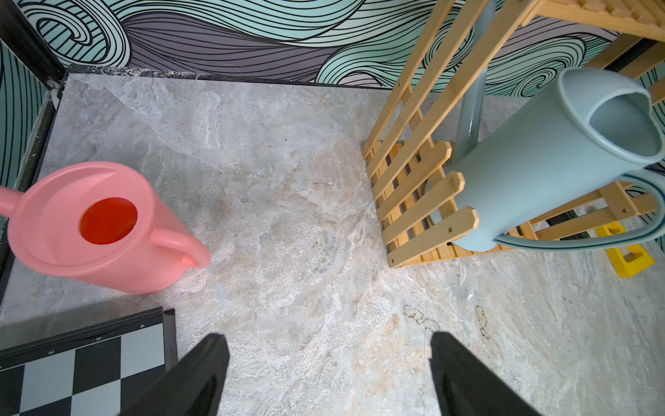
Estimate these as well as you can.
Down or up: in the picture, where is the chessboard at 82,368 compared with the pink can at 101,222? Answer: Down
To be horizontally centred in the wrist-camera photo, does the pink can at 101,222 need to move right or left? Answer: Right
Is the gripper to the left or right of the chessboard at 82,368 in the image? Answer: Right
